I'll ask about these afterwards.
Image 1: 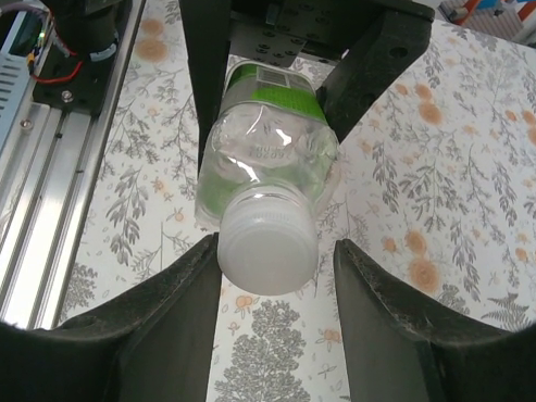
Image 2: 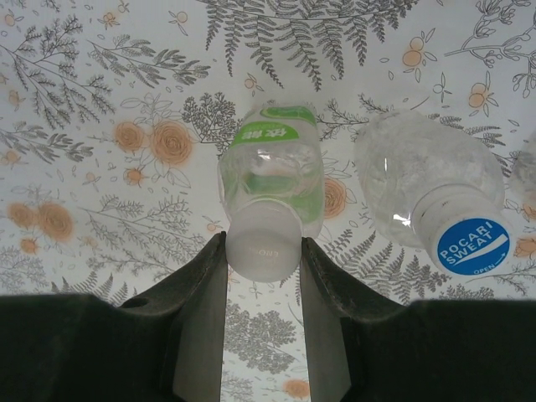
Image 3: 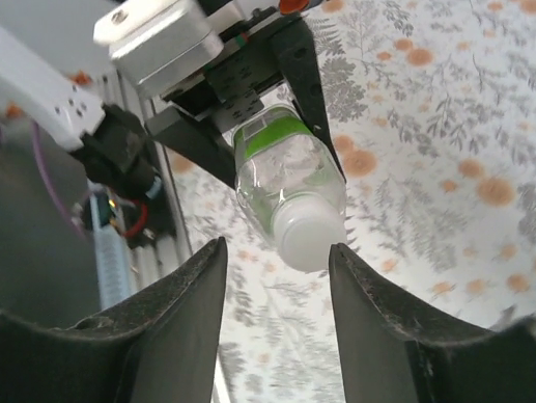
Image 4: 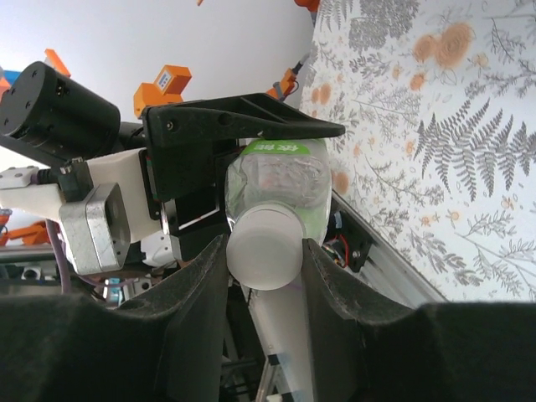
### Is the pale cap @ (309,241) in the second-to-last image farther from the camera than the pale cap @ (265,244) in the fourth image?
Yes

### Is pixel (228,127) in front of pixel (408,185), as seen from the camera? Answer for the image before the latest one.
Yes

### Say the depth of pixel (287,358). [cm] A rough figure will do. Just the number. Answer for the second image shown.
37

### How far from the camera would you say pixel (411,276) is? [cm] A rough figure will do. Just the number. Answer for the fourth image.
42

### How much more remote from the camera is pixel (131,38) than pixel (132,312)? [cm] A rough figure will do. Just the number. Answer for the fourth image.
56

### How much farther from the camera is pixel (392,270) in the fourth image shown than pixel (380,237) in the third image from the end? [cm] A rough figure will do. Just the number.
16

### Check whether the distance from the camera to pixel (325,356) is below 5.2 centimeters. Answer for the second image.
No

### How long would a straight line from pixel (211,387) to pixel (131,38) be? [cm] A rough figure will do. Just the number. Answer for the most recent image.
69

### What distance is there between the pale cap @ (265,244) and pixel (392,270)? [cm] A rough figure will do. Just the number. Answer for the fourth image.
38

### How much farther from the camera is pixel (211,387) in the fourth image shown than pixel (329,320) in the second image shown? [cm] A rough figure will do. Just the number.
2

